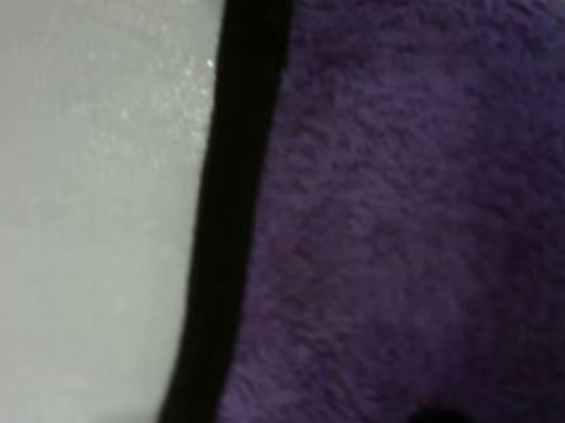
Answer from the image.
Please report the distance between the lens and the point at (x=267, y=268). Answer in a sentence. Along the camera's viewing axis, the point at (x=267, y=268) is 11.1 centimetres out.
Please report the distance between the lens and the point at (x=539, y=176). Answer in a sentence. Along the camera's viewing axis, the point at (x=539, y=176) is 11.4 centimetres out.
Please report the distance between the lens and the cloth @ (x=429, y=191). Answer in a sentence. Along the camera's viewing axis, the cloth @ (x=429, y=191) is 11.3 centimetres out.
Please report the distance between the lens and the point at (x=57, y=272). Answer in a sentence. Along the camera's viewing axis, the point at (x=57, y=272) is 11.4 centimetres out.
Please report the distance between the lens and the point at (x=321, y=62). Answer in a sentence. Along the camera's viewing axis, the point at (x=321, y=62) is 10.8 centimetres out.
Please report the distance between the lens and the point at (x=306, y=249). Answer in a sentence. Along the camera's viewing axis, the point at (x=306, y=249) is 11.2 centimetres out.
